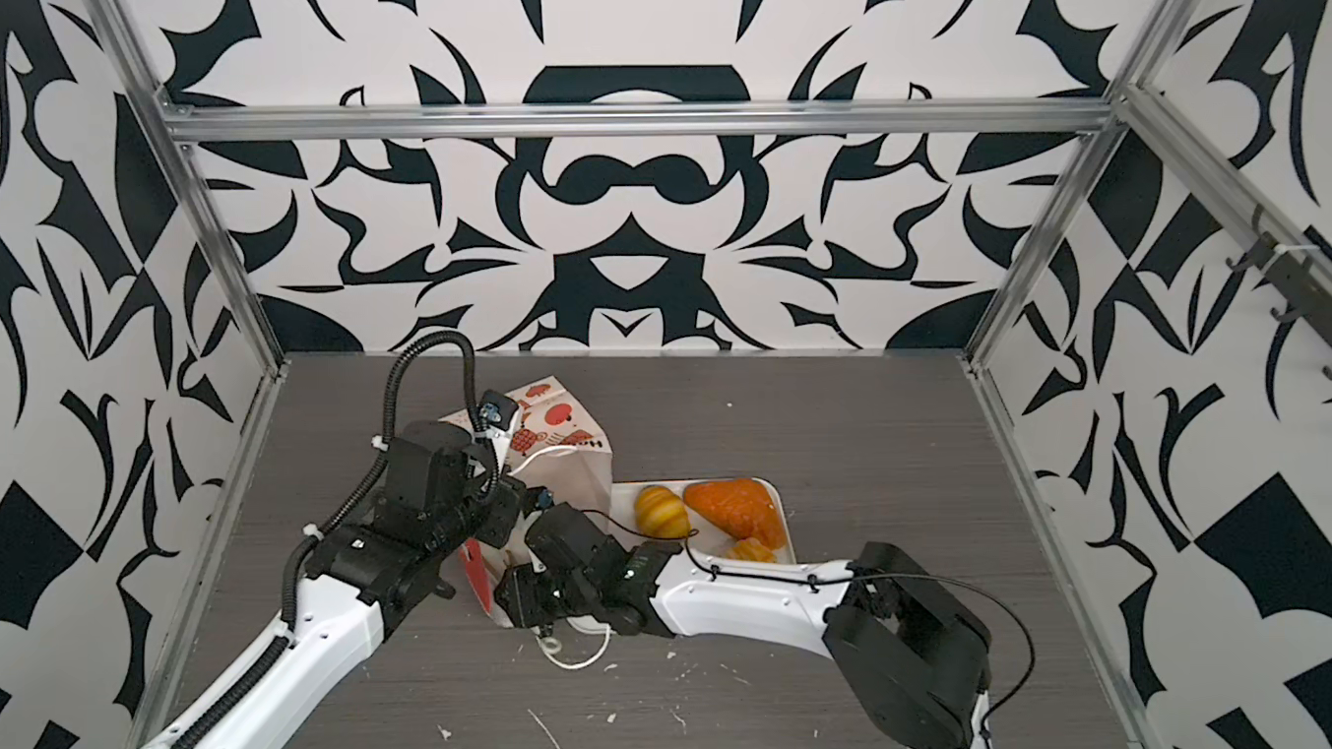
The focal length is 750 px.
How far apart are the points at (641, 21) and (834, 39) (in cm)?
23.2
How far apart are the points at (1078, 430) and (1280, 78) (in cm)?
44.5
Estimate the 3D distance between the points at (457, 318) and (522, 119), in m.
0.368
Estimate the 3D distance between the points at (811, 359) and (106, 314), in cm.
99.6
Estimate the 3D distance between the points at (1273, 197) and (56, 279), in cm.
125.0
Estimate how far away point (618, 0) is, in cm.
86.2
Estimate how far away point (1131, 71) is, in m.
0.899
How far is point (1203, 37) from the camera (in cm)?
83.1
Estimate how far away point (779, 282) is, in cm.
118.0
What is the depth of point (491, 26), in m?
0.880
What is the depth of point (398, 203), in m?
1.065
